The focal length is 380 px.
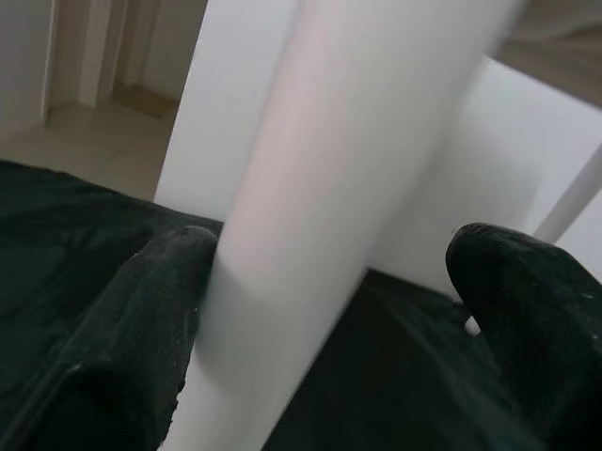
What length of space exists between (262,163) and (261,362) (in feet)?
0.15

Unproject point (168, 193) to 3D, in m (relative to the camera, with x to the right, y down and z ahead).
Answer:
(-0.217, -0.050, 0.606)

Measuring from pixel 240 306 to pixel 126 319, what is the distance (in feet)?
0.10

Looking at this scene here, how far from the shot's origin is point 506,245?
7.8cm

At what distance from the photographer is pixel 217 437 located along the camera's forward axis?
10.1 cm

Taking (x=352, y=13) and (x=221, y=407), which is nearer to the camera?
(x=352, y=13)

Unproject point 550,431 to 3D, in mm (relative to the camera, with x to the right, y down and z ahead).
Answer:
(39, 33, 61)

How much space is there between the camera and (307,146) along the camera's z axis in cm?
7.6

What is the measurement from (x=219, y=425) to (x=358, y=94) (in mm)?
88

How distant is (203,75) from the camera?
543mm

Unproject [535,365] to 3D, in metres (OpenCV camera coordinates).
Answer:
(0.040, 0.024, 0.066)

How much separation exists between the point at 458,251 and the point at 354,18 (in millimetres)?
57

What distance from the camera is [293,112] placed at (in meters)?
0.08

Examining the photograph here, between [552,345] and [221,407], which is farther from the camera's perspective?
[221,407]

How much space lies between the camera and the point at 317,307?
0.300 ft

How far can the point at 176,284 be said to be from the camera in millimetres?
72

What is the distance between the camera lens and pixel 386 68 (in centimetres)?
6.9

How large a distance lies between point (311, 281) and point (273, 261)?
10mm

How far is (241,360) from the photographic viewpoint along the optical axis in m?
0.09

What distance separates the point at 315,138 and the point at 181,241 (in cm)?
3.6
